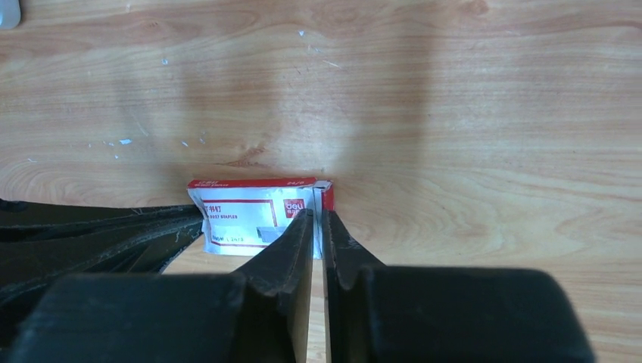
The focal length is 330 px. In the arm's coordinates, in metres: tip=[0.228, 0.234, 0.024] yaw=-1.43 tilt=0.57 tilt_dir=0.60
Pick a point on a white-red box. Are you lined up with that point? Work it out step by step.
White-red box: pixel (250, 208)
Where the gripper would land: (313, 206)
Error right in the image ≈ -0.028 m
Error up in the image ≈ 0.002 m
Image right, in the arm's axes = (cos(yaw), sin(yaw)) = (cos(-1.43), sin(-1.43)) = (0.140, -0.990)
Image up, in the arm's axes = (-sin(yaw), cos(yaw)) = (0.990, 0.140)
Move = error right * image right + error up * image up = -0.028 * (0.140, -0.990) + 0.002 * (0.990, 0.140) = (-0.002, 0.028) m
Goal = tip + move = (0.228, 0.234) + (-0.002, 0.028) = (0.226, 0.262) m
Distance to move = sqrt((-0.002)^2 + 0.028^2) = 0.028 m
Lined up (within 0.02 m)? 0.028 >= 0.02, so no
